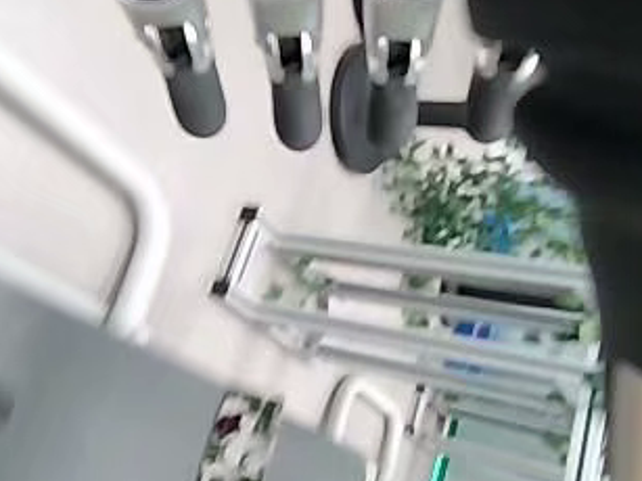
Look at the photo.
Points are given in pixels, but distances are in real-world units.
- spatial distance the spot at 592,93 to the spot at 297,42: 105 mm
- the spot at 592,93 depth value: 63 mm
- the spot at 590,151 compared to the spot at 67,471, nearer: the spot at 590,151
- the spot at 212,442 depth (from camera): 471 mm
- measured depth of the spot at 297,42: 159 mm
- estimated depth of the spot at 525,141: 74 mm
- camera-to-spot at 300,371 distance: 1320 mm
